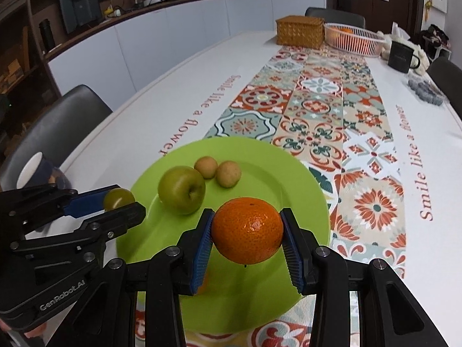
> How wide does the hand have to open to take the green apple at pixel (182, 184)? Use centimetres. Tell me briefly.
4.7cm
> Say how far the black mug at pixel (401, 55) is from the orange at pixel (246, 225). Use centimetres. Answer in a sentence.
That's roughly 71.2cm.
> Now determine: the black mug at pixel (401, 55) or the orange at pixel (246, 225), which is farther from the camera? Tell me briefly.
the black mug
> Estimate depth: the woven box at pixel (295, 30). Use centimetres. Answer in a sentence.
I'd say 56.1cm.
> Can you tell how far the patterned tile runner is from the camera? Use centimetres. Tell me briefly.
33.5cm from the camera.
